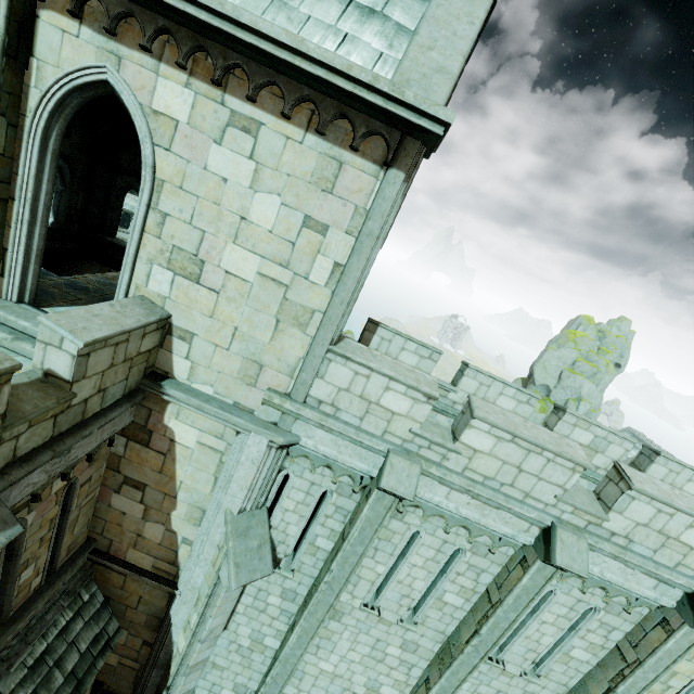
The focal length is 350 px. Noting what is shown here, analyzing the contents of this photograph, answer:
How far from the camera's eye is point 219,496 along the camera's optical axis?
280 inches

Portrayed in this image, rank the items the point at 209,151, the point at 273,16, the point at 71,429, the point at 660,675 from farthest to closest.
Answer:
the point at 660,675 > the point at 209,151 > the point at 71,429 > the point at 273,16

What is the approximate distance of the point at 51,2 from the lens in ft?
16.7

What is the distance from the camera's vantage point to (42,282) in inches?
307

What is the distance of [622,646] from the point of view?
297 inches

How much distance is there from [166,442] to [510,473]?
6.77 m

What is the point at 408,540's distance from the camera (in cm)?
746

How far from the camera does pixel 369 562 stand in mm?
7676

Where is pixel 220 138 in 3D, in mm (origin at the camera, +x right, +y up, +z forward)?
(-1964, 3245, 5395)

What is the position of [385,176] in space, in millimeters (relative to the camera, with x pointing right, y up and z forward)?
(585, 2597, 5277)

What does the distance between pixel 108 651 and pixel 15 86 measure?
1130 cm

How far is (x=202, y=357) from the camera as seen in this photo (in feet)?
21.2

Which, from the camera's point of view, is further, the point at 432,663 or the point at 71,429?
the point at 432,663

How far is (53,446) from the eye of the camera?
180 inches

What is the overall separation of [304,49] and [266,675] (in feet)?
40.9

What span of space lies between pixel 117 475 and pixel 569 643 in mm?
10641

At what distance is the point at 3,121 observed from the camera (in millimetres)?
5402

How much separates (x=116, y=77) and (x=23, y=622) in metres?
9.63

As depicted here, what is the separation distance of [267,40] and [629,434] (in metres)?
41.8

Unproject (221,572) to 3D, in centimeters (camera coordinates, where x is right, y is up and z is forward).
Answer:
(-251, -450, 695)

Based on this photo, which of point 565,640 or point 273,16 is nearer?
point 273,16

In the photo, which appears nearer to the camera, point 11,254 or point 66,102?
point 66,102

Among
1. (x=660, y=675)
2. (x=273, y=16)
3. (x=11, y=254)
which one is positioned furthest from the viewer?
(x=660, y=675)
